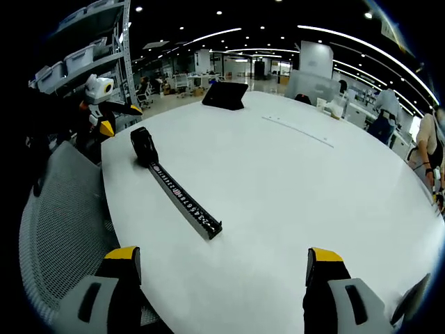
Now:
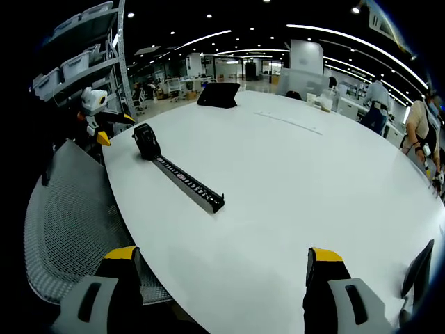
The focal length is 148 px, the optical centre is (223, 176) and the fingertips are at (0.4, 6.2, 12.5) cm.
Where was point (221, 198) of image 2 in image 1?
[218, 224]
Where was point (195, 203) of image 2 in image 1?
[191, 225]
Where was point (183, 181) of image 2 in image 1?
[178, 199]
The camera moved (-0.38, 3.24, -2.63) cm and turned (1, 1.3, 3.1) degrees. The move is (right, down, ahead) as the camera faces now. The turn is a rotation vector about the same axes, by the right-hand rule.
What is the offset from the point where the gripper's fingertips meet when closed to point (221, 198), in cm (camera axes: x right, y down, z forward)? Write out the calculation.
Match in image 1: (218, 224)
Lens distortion: small
Corrected for the turn = (218, 224) rotated by (-1, -1.3, -3.1) degrees = (217, 227)
Parallax in y = 227 - 198 = 29 px
Pixels from centre = 227 - 176 = 51 px
Depth = (focal length * move down - pixels from centre * move ahead) / parallax = (148 * 3.24 - 51 * (-2.63)) / 29 = (479.52 - (-134.13)) / 29 = 613.65 / 29 = 21.2 cm
Right of the camera: about -0.4 cm
Down from the camera: about 3.3 cm
Offset = (right, down, depth) - fingertips = (-0.4, 3.3, 21.2) - (0.4, 6.2, 12.5) = (-0.8, -2.9, 8.7) cm
Between the fingers? no
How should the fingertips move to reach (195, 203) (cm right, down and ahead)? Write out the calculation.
Match in image 1: (191, 225)
Lens distortion: small
Corrected for the turn = (191, 225) rotated by (-1, -1.3, -3.1) degrees = (190, 230)
Parallax in y = 230 - 203 = 27 px
Pixels from centre = 230 - 176 = 54 px
Depth = (focal length * move down - pixels from centre * move ahead) / parallax = (148 * 3.24 - 54 * (-2.63)) / 27 = (479.52 - (-142.02)) / 27 = 621.54 / 27 = 23.0 cm
Right of the camera: about -4.5 cm
Down from the camera: about 4.4 cm
Offset = (right, down, depth) - fingertips = (-4.5, 4.4, 23.0) - (0.4, 6.2, 12.5) = (-4.9, -1.8, 10.5) cm
Between the fingers? no
